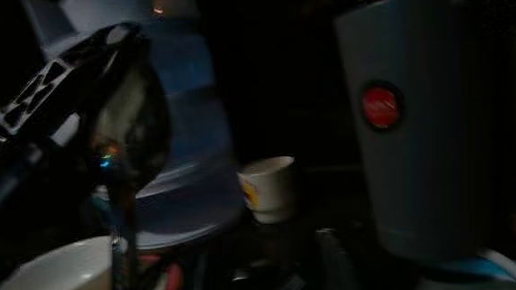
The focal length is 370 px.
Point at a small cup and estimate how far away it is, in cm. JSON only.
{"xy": [270, 189], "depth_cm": 51.9}
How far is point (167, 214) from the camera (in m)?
0.564
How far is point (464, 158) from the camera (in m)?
0.313
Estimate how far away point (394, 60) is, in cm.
30.1
